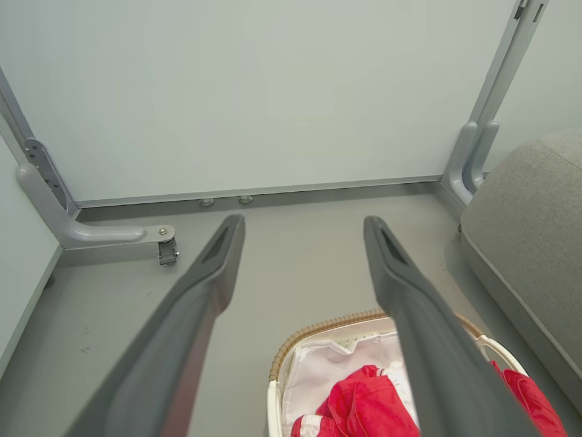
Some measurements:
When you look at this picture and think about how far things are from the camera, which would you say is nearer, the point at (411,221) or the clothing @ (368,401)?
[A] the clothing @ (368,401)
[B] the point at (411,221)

[A]

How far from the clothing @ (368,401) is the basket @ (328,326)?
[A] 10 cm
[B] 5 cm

[A]

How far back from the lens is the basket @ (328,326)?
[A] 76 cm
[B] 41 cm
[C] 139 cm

[B]

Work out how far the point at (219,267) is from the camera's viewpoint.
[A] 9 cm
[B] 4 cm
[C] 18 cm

[A]

